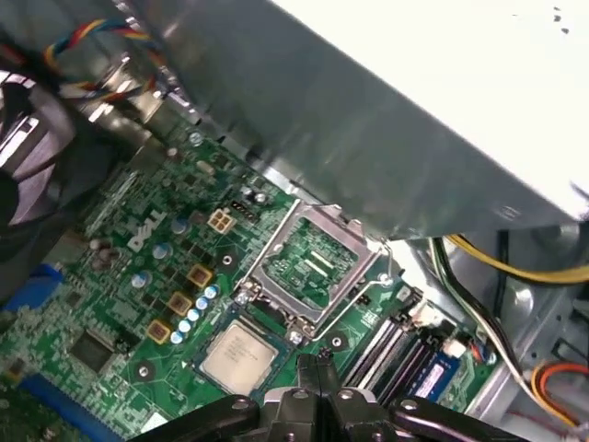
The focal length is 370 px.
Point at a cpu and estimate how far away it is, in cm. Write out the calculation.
Pixel: (237, 355)
Opposite edges: (217, 338), (263, 382)
Span in the image = sqrt((263 - 217)^2 + (382 - 338)^2) = 64 px
Actual span ≈ 3.4 cm
Depth = focal length * actual span / span in the image = 370 * 3.4 / 64 = 19.7 cm
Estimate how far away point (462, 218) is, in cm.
9.7
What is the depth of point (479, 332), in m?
0.200
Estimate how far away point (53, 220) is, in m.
0.149
